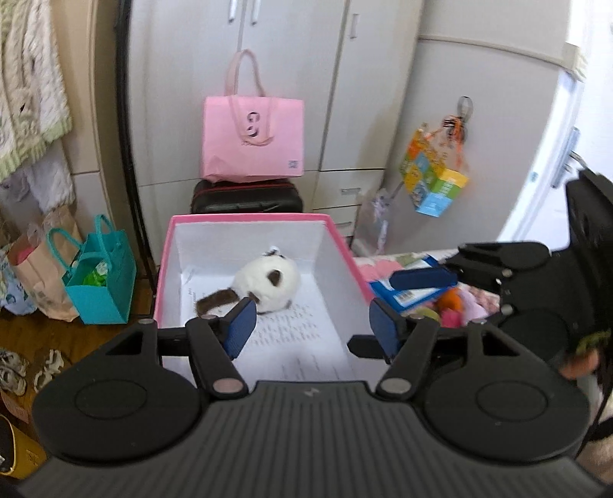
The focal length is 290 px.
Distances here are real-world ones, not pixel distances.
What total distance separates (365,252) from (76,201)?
4.441ft

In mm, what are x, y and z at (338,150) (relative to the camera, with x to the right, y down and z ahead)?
(117, -346, 1115)

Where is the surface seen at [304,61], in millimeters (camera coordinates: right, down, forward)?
(-19, -590, 837)

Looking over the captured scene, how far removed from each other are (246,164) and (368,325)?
27.00 inches

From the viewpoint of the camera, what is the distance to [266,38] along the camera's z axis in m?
0.74

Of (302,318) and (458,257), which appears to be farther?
(302,318)

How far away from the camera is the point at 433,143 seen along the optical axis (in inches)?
34.81

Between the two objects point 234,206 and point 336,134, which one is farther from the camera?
point 336,134

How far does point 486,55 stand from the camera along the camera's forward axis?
0.67 meters

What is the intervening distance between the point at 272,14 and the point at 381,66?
0.47 metres

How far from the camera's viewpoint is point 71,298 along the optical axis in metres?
0.65

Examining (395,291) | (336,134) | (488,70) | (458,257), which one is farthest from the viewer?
(336,134)

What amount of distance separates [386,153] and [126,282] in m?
1.19

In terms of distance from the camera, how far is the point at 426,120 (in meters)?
1.00

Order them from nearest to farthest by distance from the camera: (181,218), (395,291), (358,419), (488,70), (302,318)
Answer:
(358,419) → (181,218) → (302,318) → (395,291) → (488,70)

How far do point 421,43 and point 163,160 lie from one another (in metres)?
1.11

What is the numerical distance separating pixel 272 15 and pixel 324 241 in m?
0.78

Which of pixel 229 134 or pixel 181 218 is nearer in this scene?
pixel 181 218

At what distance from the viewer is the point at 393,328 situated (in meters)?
0.10

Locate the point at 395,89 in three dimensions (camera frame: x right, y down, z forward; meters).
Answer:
(0.352, -0.606, 1.033)

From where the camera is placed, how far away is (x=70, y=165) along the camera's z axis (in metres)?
0.78

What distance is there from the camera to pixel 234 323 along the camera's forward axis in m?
0.11

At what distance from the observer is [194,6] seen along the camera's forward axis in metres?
0.59
